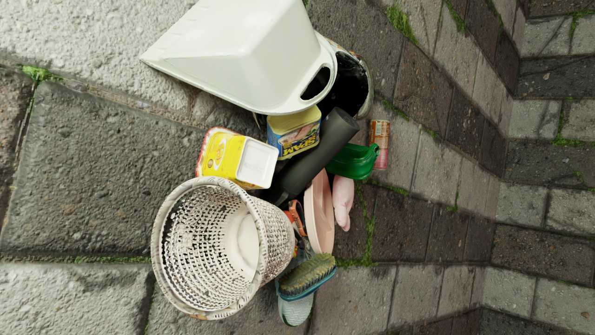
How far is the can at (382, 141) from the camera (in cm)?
125.7
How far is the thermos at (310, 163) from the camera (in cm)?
87.7
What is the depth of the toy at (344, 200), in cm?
111.3
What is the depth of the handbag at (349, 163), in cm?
107.5
